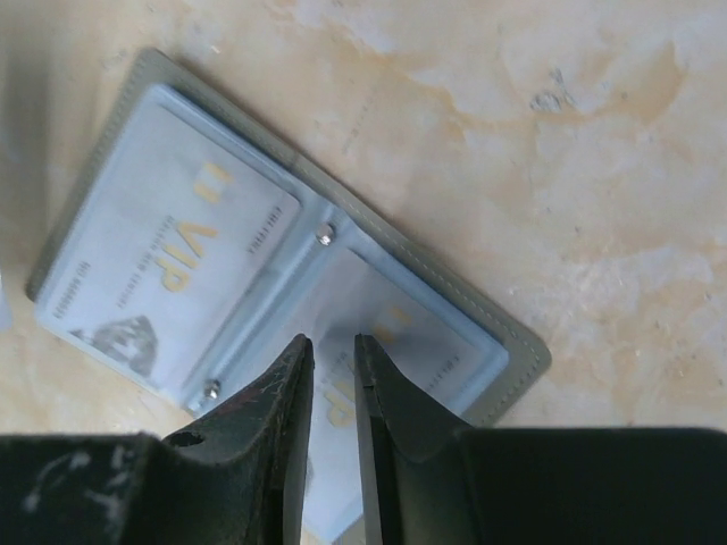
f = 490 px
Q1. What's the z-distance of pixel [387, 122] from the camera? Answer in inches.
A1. 5.9 in.

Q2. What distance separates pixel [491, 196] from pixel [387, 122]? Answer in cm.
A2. Around 3.9 cm.

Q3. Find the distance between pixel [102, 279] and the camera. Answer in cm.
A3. The depth is 16.2 cm.

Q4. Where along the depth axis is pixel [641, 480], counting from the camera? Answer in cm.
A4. It's roughly 3.2 cm from the lens.

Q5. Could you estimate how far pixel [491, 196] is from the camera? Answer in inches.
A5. Somewhere near 5.9 in.

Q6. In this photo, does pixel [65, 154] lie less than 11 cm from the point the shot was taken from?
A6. no

